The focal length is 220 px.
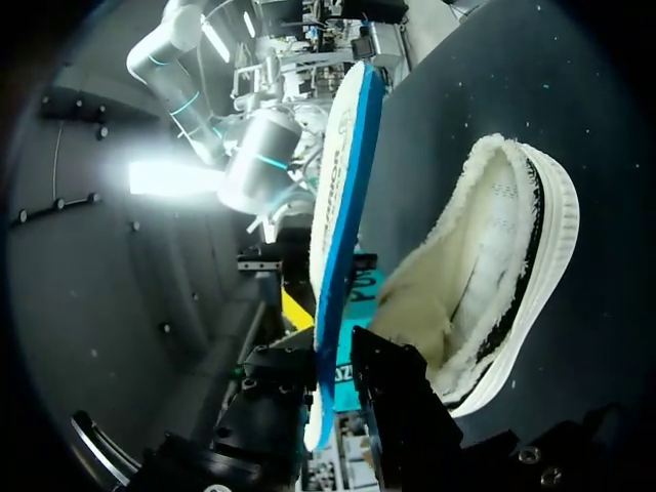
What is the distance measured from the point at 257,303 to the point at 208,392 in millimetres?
2414

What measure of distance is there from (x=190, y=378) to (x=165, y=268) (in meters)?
1.781

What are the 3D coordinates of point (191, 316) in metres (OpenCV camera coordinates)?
(-2.403, 1.078, 2.957)

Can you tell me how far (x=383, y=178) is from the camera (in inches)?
16.43

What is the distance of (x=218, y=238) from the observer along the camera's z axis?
13.110 ft

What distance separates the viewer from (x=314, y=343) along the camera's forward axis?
8.7 centimetres

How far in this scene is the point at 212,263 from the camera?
376.2 cm

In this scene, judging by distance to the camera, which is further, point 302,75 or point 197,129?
point 302,75

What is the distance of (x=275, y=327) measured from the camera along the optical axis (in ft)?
15.760

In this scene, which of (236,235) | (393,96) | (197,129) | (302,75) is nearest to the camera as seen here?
(393,96)

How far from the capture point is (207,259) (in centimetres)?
359.4

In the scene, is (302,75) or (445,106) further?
(302,75)

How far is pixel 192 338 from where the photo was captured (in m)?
2.874

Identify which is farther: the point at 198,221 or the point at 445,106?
the point at 198,221

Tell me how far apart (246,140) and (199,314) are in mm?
3879

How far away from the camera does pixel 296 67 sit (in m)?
1.483

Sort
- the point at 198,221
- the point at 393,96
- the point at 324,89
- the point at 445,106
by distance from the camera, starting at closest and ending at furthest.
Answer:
1. the point at 445,106
2. the point at 393,96
3. the point at 324,89
4. the point at 198,221

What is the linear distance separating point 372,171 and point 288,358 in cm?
48.9

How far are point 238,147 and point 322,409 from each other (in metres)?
0.356

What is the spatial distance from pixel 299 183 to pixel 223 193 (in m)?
0.132

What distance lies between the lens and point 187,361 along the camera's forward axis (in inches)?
102.82

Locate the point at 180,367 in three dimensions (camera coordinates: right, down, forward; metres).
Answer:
(-2.421, 1.824, 2.423)

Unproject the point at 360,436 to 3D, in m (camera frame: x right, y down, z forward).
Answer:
(0.276, 1.936, 1.657)
